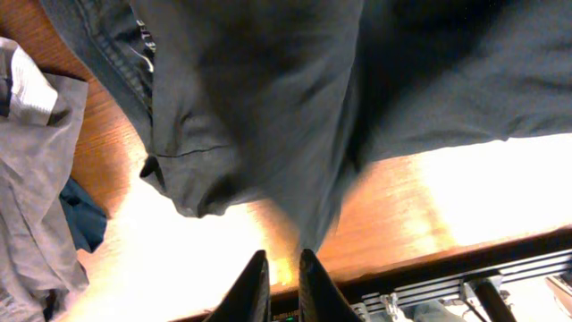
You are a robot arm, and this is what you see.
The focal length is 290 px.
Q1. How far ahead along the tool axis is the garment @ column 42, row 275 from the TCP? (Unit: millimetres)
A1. About 86 millimetres, forward only.

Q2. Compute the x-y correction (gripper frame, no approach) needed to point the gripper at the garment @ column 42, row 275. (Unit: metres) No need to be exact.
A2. To center the garment @ column 42, row 275 on the tool axis, the gripper moves 0.18 metres to the left and 0.10 metres down.

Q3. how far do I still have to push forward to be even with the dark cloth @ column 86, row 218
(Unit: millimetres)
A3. Approx. 138 millimetres.

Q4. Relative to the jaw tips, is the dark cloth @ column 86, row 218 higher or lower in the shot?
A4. The dark cloth @ column 86, row 218 is higher in the shot.

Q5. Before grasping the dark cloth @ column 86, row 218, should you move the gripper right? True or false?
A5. False

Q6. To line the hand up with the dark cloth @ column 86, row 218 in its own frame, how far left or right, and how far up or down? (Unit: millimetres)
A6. Go 180 millimetres to the left and 88 millimetres down.

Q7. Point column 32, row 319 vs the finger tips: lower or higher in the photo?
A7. In the photo, point column 32, row 319 appears lower than the finger tips.

